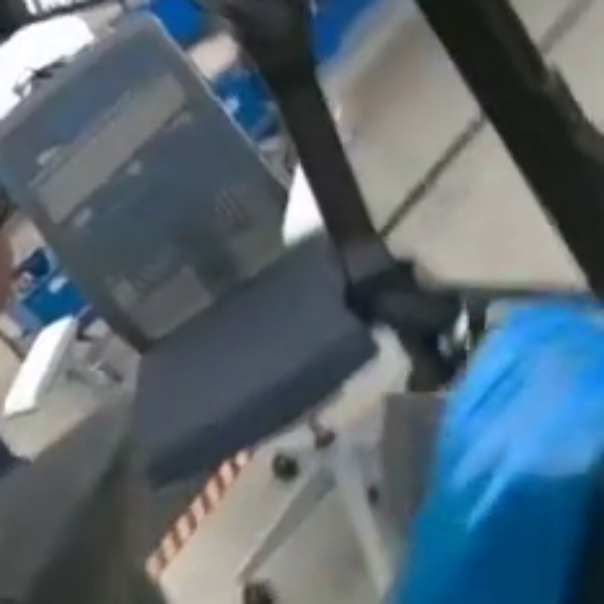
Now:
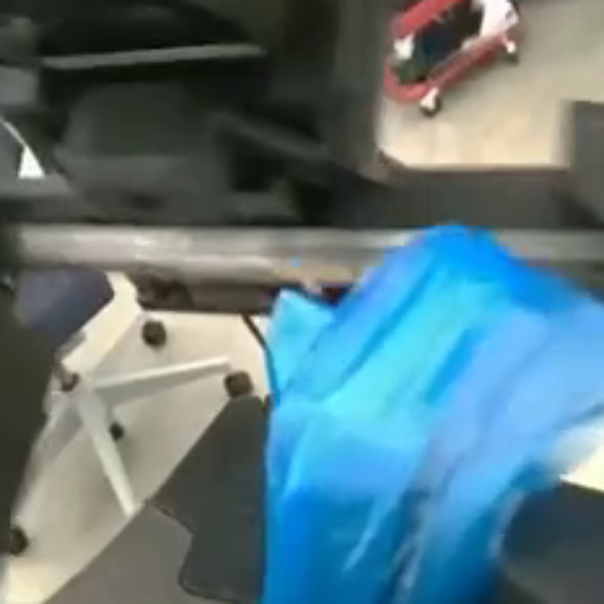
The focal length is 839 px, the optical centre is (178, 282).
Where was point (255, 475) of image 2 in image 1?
on the gripper
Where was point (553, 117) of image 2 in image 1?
out of view
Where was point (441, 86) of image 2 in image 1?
out of view
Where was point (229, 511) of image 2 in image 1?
on the gripper
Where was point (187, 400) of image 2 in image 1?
hidden
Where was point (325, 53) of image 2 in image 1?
moved
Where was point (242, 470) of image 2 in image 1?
on the gripper
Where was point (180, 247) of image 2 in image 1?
moved
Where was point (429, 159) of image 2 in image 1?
out of view
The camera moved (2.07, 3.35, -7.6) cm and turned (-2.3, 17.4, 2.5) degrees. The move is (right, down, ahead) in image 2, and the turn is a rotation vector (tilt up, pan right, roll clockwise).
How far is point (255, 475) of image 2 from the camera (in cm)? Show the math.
Match in image 1: it moves with the camera, so can't triangulate
Estimated depth: about 8.0 cm
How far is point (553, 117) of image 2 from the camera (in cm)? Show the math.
Match in image 1: out of view, so can't triangulate
Estimated depth: about 204.8 cm
